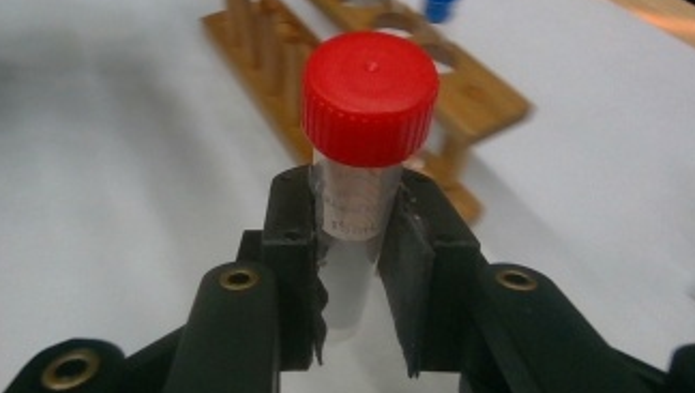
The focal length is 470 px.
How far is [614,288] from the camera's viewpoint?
24.6cm

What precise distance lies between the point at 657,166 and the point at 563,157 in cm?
5.5

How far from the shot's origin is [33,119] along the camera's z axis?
29.1 cm

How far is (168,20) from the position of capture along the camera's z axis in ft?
1.203

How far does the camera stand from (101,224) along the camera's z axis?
0.808 feet

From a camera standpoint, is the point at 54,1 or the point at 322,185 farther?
the point at 54,1

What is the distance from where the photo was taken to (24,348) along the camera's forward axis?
8.01 inches

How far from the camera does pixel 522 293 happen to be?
0.228 feet

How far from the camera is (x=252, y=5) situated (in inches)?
10.86

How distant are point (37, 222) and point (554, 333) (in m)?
0.270

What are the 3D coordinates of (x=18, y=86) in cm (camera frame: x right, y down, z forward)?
(-23.6, -7.8, 30.9)

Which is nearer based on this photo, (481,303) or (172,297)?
(481,303)

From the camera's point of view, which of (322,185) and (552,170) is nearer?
(322,185)

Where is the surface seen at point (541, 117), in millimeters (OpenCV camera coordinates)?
(128, -53, 320)

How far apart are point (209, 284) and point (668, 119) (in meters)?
0.352

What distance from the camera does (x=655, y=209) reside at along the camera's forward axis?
278mm

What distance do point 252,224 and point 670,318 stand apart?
21.0 centimetres
